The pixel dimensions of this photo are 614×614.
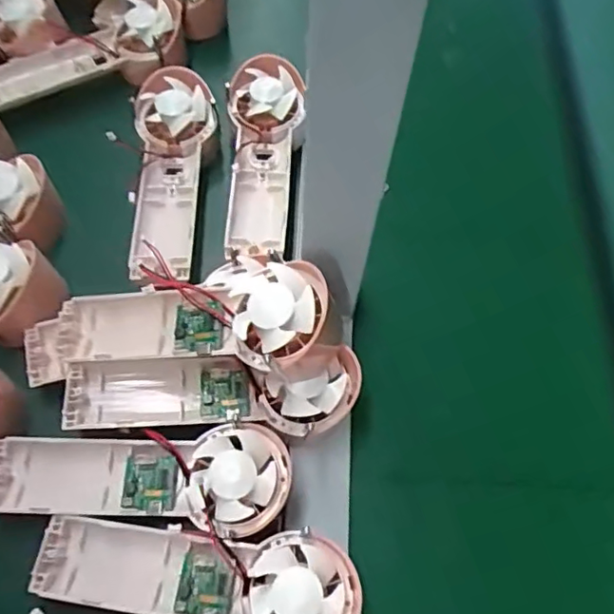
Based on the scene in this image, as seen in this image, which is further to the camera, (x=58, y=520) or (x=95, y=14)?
(x=95, y=14)

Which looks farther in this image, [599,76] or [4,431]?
[599,76]

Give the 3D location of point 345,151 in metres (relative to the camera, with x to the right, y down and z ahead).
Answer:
(0.039, -0.158, 0.585)

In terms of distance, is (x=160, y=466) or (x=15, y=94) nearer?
(x=160, y=466)

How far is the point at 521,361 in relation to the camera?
43.9 centimetres

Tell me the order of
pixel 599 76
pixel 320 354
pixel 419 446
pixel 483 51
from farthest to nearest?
pixel 599 76 → pixel 483 51 → pixel 419 446 → pixel 320 354

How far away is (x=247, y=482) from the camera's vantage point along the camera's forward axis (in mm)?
316

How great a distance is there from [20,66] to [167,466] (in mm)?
348

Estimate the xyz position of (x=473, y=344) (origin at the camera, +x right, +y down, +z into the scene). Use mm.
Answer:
(126, 28, 436)

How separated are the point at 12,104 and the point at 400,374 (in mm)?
373

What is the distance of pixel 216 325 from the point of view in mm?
332

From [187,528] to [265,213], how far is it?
0.744 feet

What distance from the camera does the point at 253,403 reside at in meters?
0.364

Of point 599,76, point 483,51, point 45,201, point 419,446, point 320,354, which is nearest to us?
point 320,354

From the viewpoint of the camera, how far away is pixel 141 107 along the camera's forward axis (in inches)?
17.04

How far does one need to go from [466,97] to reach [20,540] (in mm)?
518

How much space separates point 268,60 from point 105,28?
0.494 ft

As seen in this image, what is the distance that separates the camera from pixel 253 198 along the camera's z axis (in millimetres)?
439

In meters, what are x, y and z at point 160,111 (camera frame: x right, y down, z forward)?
(-0.109, -0.145, 0.429)

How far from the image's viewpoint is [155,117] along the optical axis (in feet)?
1.412

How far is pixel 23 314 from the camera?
0.370m

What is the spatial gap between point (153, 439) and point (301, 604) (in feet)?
0.407

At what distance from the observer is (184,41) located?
51.6 cm
